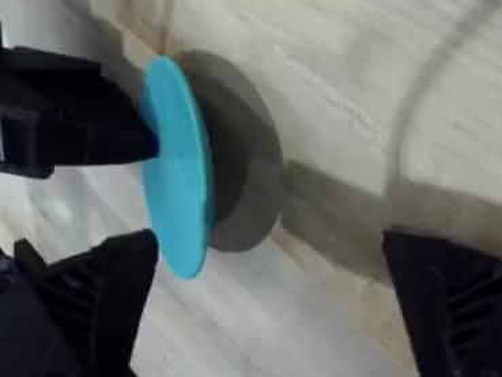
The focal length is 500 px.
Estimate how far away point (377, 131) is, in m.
0.200
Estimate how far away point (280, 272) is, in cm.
26.8
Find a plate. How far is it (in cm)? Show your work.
Position in the image: (177, 172)
Edge pixels: (177, 64), (177, 275)
Apparent span = 275 - 64 = 211 px
Physical span ≈ 10.9 cm
Distance = focal length · physical span / apparent span = 500 · 10.9 / 211 = 25.8 cm
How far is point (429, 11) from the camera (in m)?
0.172
